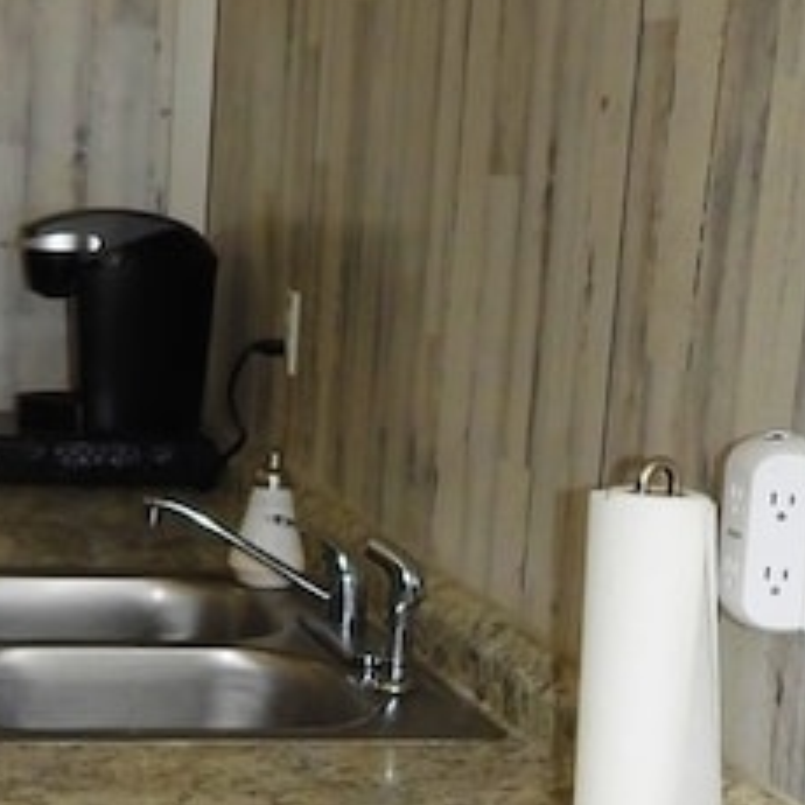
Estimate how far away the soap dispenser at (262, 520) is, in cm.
243.8
